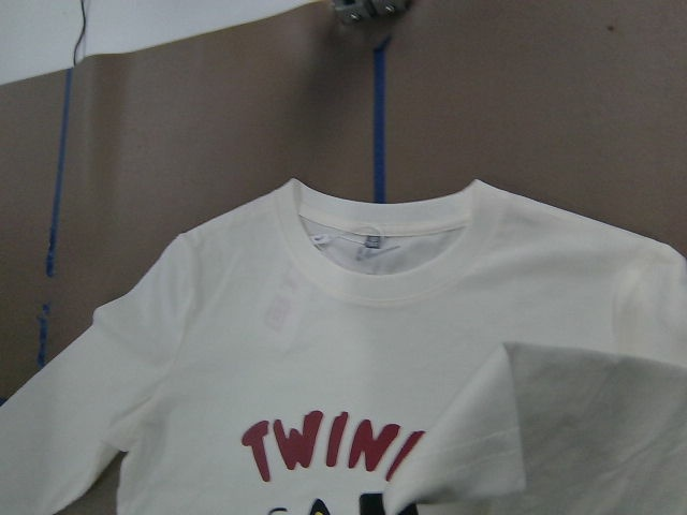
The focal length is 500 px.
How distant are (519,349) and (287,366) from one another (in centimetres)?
27.0

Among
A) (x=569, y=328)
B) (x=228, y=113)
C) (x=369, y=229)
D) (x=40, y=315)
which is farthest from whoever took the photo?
(x=40, y=315)

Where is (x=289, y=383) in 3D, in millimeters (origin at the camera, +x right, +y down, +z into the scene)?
(-48, 110, 429)

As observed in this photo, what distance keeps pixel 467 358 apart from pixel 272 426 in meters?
0.18

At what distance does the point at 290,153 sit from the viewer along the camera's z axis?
1.535ft

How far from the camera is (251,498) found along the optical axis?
42.4 cm

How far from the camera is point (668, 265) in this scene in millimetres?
339

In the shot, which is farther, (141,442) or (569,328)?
(141,442)

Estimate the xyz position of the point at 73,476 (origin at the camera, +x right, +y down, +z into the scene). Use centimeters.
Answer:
(-27.7, 22.6, 50.4)

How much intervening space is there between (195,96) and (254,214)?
155mm

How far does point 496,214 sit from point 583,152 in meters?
0.08

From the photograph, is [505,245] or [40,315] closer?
[505,245]

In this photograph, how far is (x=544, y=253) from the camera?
14.59 inches

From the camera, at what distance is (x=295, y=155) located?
0.47 meters

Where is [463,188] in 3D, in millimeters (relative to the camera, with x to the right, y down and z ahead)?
(96, -55, 402)

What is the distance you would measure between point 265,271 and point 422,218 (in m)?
0.15

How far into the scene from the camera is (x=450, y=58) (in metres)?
0.42

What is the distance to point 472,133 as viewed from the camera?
405 millimetres

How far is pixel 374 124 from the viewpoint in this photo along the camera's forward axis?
0.44 meters

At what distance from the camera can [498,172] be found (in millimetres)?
393

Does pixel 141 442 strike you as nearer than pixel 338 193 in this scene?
No

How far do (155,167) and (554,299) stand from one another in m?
0.41

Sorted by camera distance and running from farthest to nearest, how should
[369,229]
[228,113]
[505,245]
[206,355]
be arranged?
[228,113], [206,355], [369,229], [505,245]
